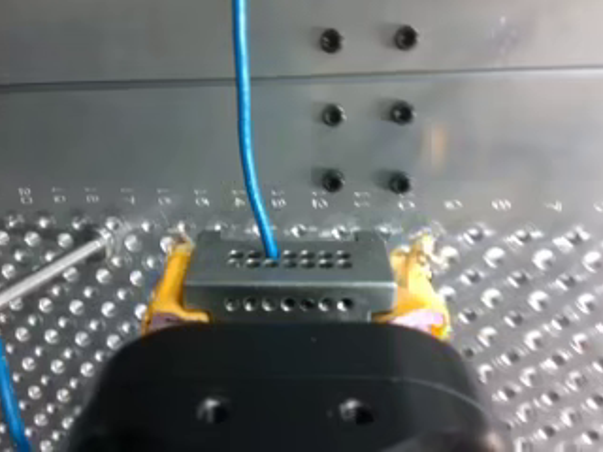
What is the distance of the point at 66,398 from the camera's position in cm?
34.2

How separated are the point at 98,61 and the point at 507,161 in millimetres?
194

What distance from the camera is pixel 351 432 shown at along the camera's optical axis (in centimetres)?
7.0

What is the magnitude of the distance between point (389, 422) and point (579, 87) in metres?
0.204

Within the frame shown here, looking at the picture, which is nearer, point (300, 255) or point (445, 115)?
point (300, 255)

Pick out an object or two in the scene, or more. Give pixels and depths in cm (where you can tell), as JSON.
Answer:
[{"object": "blue cable", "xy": [244, 121]}, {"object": "grey connector", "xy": [304, 260], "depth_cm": 12.3}]

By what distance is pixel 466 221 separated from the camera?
256 mm

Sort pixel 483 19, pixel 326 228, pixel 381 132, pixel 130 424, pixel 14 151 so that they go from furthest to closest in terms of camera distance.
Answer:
1. pixel 14 151
2. pixel 326 228
3. pixel 381 132
4. pixel 483 19
5. pixel 130 424

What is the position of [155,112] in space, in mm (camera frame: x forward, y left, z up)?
(273, 71, 55)

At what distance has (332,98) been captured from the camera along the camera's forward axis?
9.92 inches

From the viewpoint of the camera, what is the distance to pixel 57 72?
0.277 meters

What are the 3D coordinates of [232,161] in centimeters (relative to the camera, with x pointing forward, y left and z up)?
(27.1, 3.3, 3.1)

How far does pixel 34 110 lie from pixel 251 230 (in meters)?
0.127

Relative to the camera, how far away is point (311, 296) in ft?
0.380

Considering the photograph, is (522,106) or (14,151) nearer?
(522,106)

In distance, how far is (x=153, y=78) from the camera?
26.7cm

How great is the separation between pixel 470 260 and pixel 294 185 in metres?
0.088

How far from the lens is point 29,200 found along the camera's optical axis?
11.98 inches
